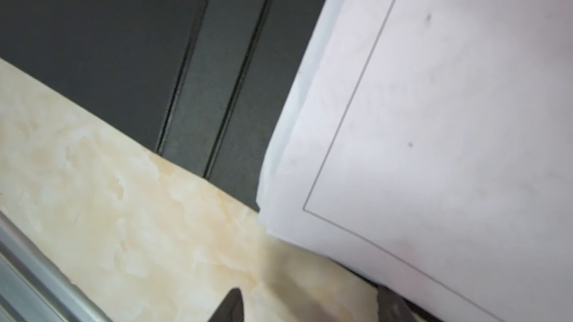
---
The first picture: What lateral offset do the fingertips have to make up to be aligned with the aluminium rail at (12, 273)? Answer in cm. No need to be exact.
Left 15 centimetres.

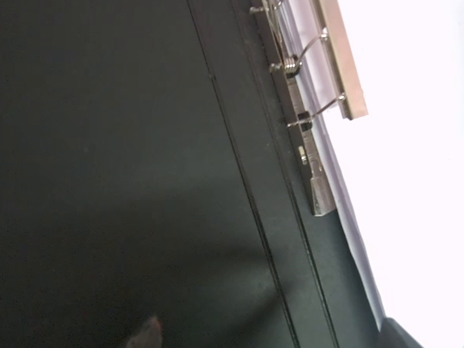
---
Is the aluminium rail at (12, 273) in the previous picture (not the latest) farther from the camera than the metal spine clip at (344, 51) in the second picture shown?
Yes.

